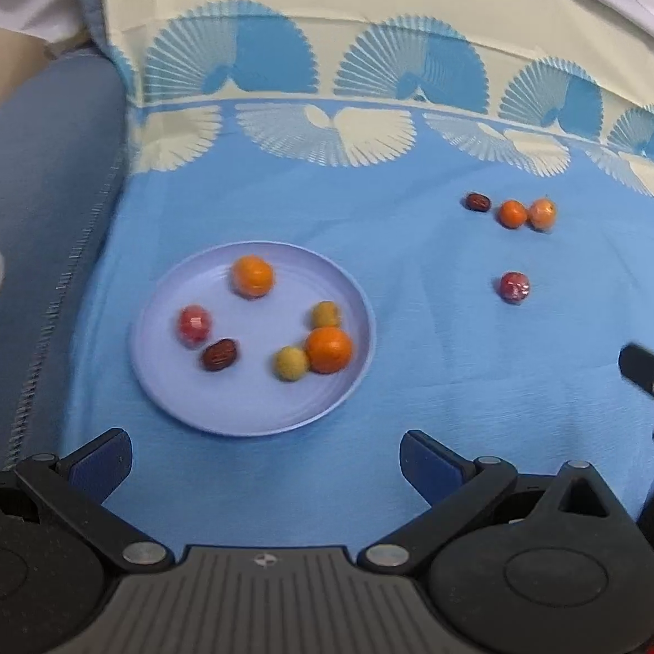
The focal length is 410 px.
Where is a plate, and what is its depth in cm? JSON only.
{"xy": [242, 399], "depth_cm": 32.0}
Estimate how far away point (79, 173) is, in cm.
39.1
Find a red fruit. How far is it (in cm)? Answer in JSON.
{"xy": [192, 326], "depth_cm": 33.7}
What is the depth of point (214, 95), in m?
0.552
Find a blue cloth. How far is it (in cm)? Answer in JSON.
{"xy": [523, 384], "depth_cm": 31.4}
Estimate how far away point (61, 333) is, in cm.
33.7
